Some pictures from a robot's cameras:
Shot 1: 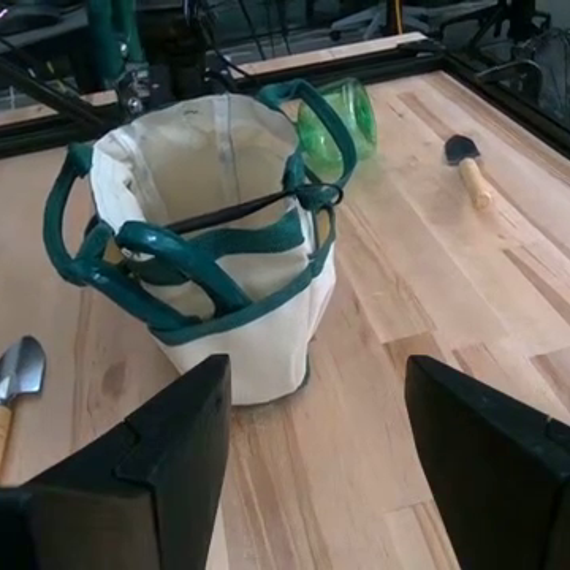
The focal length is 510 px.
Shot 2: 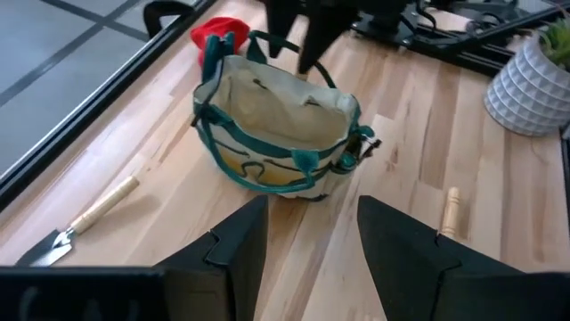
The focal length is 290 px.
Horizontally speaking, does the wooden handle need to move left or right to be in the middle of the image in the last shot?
right

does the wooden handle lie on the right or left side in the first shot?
right

